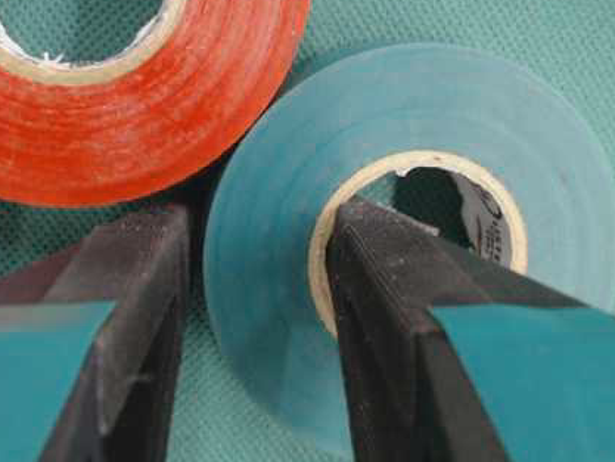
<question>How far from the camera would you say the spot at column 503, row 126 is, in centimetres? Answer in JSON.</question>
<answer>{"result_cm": 14.6}</answer>
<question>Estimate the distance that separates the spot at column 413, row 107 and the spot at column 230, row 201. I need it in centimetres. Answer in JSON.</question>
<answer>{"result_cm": 3.1}</answer>
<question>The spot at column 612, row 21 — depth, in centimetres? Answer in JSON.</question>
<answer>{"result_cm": 16.9}</answer>
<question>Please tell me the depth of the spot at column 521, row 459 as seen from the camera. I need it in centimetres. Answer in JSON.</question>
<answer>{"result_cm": 7.8}</answer>
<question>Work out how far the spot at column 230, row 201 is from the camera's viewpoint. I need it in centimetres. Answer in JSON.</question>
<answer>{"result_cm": 14.2}</answer>
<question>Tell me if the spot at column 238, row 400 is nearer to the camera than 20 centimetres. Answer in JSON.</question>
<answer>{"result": true}</answer>
